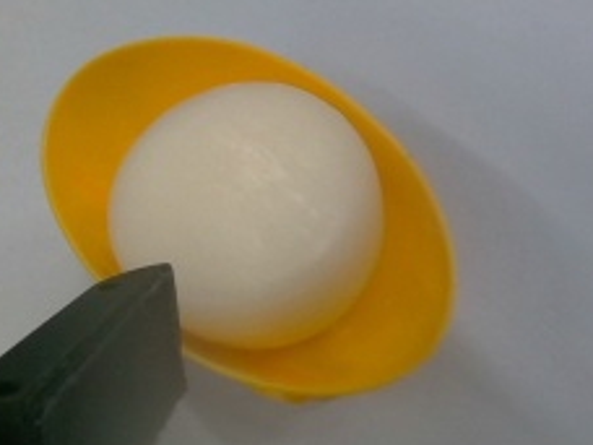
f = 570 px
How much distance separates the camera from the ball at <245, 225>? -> approx. 134 millimetres
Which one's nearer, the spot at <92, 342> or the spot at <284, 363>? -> the spot at <92, 342>
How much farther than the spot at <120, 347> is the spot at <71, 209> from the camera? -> approx. 83 millimetres
